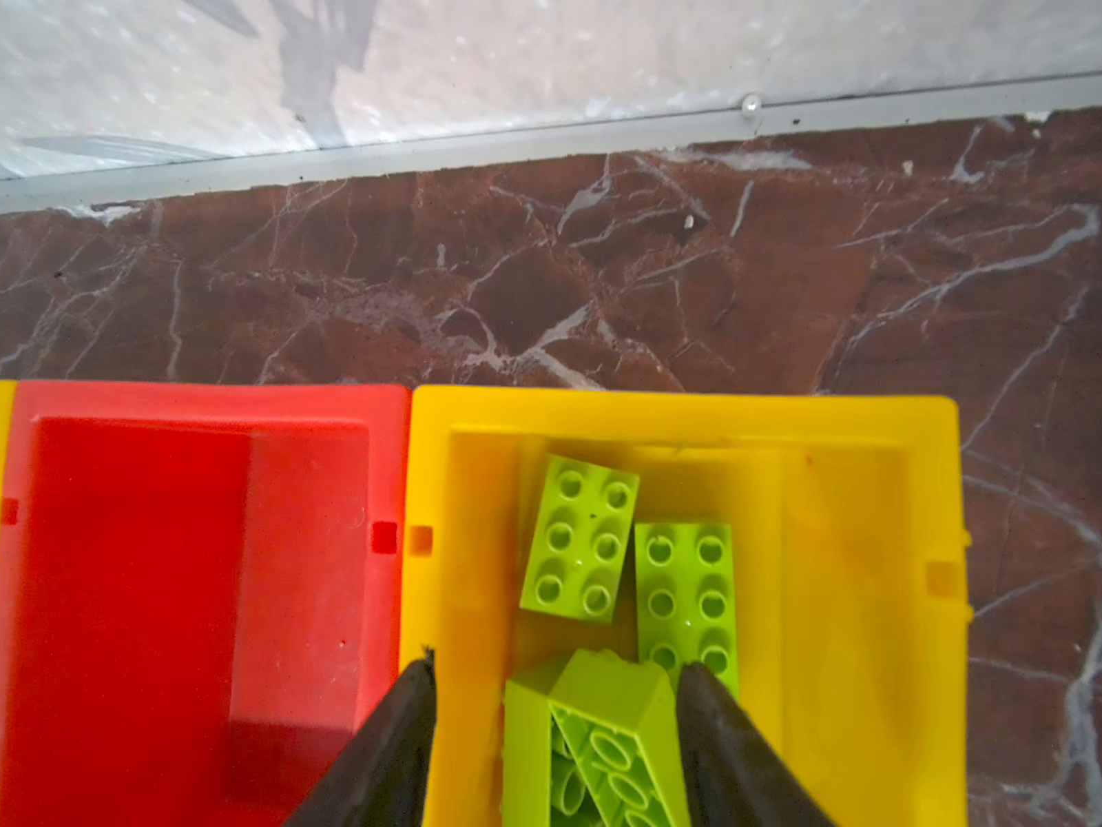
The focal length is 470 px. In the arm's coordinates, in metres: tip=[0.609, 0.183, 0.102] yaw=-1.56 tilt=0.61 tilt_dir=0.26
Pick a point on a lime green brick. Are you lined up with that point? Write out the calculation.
Lime green brick: pixel (610, 699)
Going straight down, the gripper lands at: (578, 617)
Offset right in the image ≈ 0.010 m
Offset up in the image ≈ -0.020 m
Image right, in the arm's axes = (cos(yaw), sin(yaw)) = (cos(-1.56), sin(-1.56)) = (0.011, -1.000)
Image up, in the arm's axes = (-sin(yaw), cos(yaw)) = (1.000, 0.011)
Move = offset right × image right + offset up × image up = 0.010 × (0.011, -1.000) + (-0.020) × (1.000, 0.011) = (-0.020, -0.010) m
Target = tip + move = (0.609, 0.183) + (-0.020, -0.010) = (0.589, 0.173) m
Length of the move = √((-0.020)² + (-0.010)²) = 0.022 m
Lined up (within 0.02 m)? 0.022 ≥ 0.02, so no
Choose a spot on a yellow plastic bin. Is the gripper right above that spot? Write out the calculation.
Yellow plastic bin: pixel (858, 730)
Going straight down, the gripper lands at: (578, 617)
Offset right in the image ≈ 0.071 m
Offset up in the image ≈ -0.018 m
Image right, in the arm's axes = (cos(yaw), sin(yaw)) = (cos(-1.56), sin(-1.56)) = (0.011, -1.000)
Image up, in the arm's axes = (-sin(yaw), cos(yaw)) = (1.000, 0.011)
Move = offset right × image right + offset up × image up = 0.071 × (0.011, -1.000) + (-0.018) × (1.000, 0.011) = (-0.017, -0.071) m
Target = tip + move = (0.609, 0.183) + (-0.017, -0.071) = (0.592, 0.112) m
Length of the move = √((-0.017)² + (-0.071)²) = 0.073 m
Lined up (within 0.02 m)? 0.073 ≥ 0.02, so no
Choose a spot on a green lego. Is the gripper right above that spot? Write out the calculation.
Green lego: pixel (587, 501)
Going straight down, the gripper lands at: (578, 617)
Offset right in the image ≈ 0.003 m
Offset up in the image ≈ 0.032 m
Image right, in the arm's axes = (cos(yaw), sin(yaw)) = (cos(-1.56), sin(-1.56)) = (0.011, -1.000)
Image up, in the arm's axes = (-sin(yaw), cos(yaw)) = (1.000, 0.011)
Move = offset right × image right + offset up × image up = 0.003 × (0.011, -1.000) + 0.032 × (1.000, 0.011) = (0.032, -0.003) m
Target = tip + move = (0.609, 0.183) + (0.032, -0.003) = (0.641, 0.180) m
Length of the move = √(0.032² + (-0.003)²) = 0.032 m
Lined up (within 0.02 m)? 0.032 ≥ 0.02, so no
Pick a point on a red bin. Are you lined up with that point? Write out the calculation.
Red bin: pixel (192, 650)
Going straight down, the gripper lands at: (578, 617)
Offset right in the image ≈ -0.151 m
Offset up in the image ≈ -0.023 m
Image right, in the arm's axes = (cos(yaw), sin(yaw)) = (cos(-1.56), sin(-1.56)) = (0.011, -1.000)
Image up, in the arm's axes = (-sin(yaw), cos(yaw)) = (1.000, 0.011)
Move = offset right × image right + offset up × image up = -0.151 × (0.011, -1.000) + (-0.023) × (1.000, 0.011) = (-0.025, 0.151) m
Target = tip + move = (0.609, 0.183) + (-0.025, 0.151) = (0.584, 0.334) m
Length of the move = √((-0.025)² + 0.151²) = 0.153 m
Lined up (within 0.02 m)? 0.153 ≥ 0.02, so no
